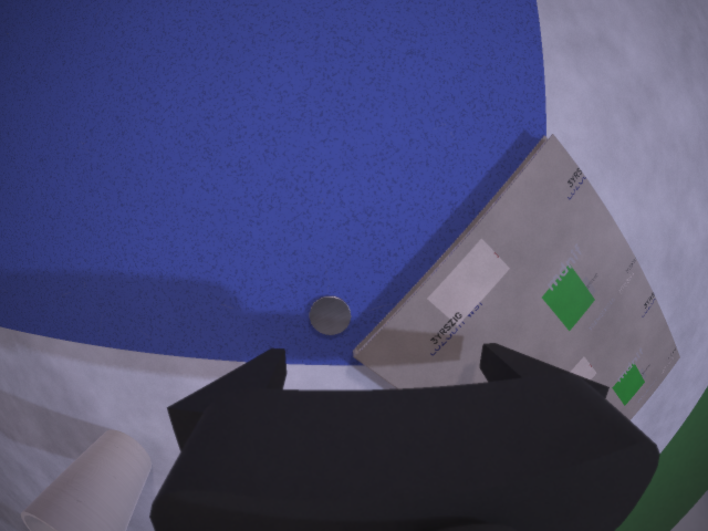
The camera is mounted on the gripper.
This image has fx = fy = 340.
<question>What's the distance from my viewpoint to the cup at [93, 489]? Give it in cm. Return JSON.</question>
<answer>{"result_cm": 13.6}</answer>
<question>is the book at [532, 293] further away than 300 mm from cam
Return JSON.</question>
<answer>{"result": false}</answer>
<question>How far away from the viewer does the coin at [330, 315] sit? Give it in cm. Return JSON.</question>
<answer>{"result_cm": 17.5}</answer>
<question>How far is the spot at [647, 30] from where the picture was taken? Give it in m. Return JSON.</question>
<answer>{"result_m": 0.138}</answer>
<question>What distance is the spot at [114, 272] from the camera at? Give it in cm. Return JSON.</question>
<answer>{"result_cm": 16.8}</answer>
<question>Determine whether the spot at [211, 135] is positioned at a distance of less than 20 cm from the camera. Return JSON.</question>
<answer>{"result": true}</answer>
